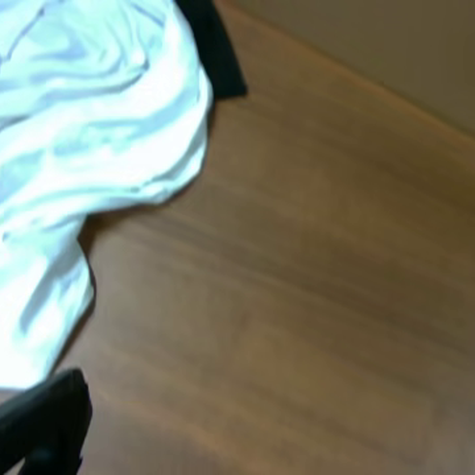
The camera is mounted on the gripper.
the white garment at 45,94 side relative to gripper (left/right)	left
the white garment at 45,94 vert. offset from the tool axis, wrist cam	up 0.030 m
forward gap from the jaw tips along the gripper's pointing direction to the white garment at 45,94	0.254 m
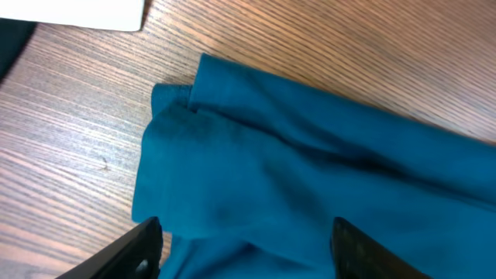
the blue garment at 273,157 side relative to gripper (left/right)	right
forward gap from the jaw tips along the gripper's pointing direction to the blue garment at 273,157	0.064 m
